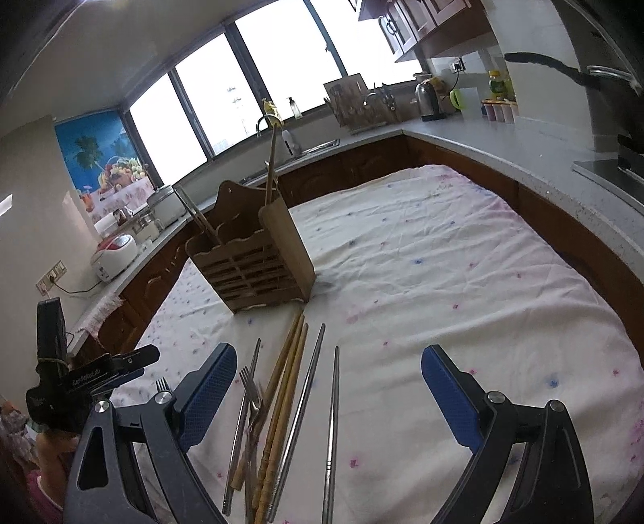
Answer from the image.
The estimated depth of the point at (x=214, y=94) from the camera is 1.514 m.
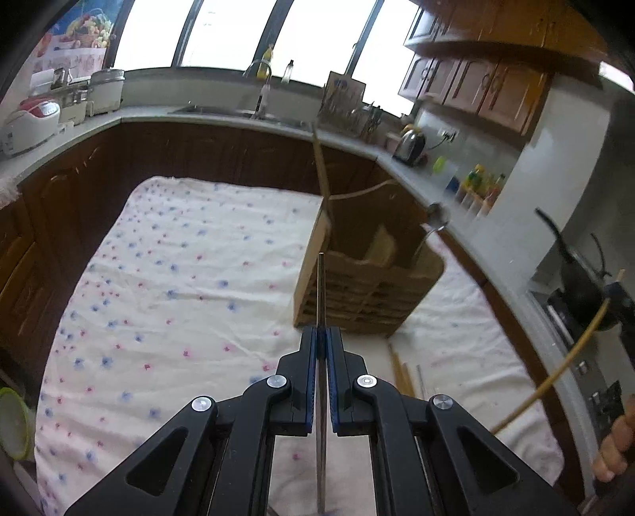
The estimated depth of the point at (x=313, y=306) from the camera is 0.248 m.
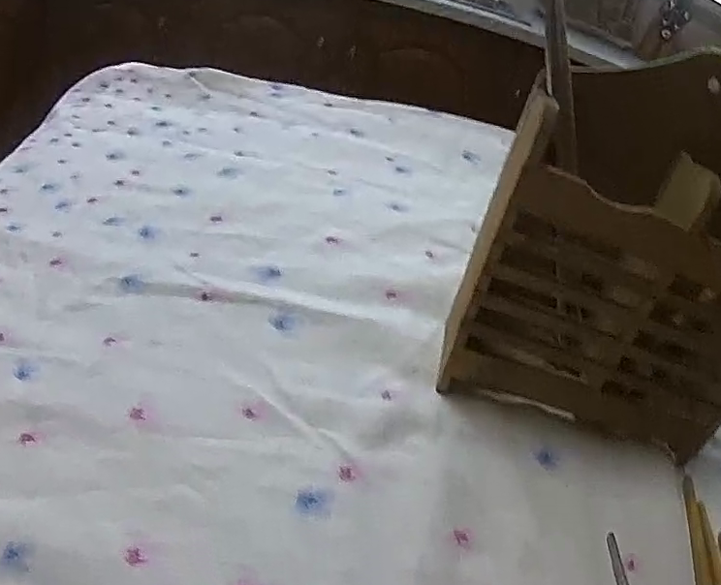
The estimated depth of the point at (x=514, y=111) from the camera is 1.232 m.
